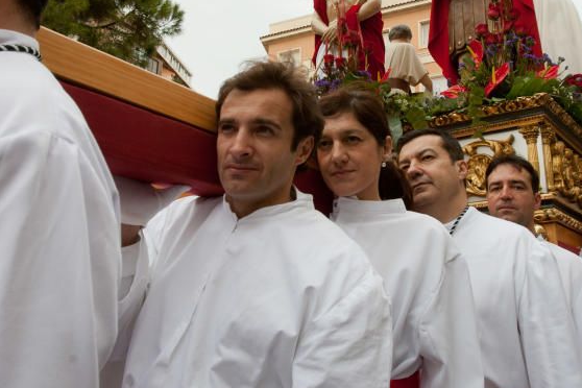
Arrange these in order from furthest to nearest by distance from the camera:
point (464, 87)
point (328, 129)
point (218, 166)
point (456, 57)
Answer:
1. point (456, 57)
2. point (464, 87)
3. point (328, 129)
4. point (218, 166)

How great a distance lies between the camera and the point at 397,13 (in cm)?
3279

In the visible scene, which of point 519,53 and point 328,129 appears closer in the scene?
point 328,129

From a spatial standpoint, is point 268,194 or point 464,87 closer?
point 268,194

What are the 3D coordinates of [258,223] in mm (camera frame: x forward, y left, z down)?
(1792, 86, 77)

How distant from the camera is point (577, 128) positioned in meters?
4.55

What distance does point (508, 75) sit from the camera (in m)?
4.24

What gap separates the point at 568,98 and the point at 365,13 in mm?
1789

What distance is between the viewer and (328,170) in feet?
7.67

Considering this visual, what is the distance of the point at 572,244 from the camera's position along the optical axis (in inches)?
175

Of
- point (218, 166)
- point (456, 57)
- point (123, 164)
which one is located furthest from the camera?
point (456, 57)

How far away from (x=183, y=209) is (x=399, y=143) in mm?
1388

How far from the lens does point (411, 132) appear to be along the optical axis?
301cm

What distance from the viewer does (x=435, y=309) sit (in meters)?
2.06

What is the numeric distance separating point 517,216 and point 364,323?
216 centimetres

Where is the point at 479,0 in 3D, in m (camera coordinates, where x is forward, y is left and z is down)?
(5.29, -1.54, -1.59)

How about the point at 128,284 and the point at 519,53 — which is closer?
the point at 128,284

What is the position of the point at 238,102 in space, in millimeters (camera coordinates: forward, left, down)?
(1761, 139, -244)

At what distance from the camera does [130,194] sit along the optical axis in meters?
1.65

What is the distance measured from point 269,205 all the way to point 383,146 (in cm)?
72

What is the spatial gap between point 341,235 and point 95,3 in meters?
7.36

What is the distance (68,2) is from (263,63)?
6217 millimetres

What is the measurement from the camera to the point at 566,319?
2665mm
